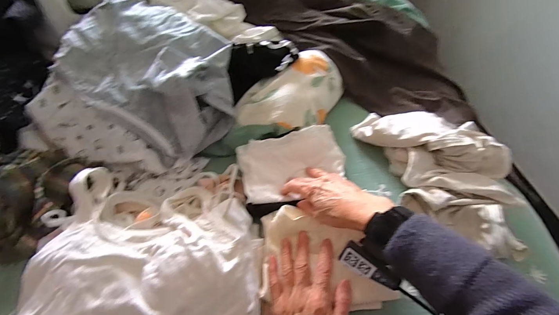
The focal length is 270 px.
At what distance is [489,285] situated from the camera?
22.1 centimetres

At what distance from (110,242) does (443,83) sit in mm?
732

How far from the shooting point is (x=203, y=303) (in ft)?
1.061

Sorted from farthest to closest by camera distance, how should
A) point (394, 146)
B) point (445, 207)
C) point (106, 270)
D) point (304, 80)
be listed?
point (304, 80)
point (394, 146)
point (445, 207)
point (106, 270)

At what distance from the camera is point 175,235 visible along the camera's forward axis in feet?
1.156

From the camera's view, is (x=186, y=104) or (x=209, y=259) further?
(x=186, y=104)

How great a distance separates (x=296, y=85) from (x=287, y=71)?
0.040 metres

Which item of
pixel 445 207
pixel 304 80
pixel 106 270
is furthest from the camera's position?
pixel 304 80

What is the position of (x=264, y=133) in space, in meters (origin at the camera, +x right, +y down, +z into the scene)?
(-0.028, -0.044, 0.497)

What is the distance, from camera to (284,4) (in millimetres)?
681

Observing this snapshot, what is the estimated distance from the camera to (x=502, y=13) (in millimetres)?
1142

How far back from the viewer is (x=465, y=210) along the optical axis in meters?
0.397

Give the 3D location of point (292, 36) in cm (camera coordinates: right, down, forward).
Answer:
(3.1, -29.7, 65.2)

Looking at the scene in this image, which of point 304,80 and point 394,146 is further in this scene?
point 304,80

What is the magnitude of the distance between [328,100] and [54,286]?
1.714 ft

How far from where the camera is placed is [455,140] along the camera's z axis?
16.34 inches

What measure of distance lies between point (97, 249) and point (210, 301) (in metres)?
0.161

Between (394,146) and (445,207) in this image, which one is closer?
(445,207)

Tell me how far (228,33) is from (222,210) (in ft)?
1.368

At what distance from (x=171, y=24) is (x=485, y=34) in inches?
53.00

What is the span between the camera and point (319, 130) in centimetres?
47.8

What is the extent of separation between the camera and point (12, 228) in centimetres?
40.5

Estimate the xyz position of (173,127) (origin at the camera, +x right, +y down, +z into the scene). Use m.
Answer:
(-0.186, -0.052, 0.466)
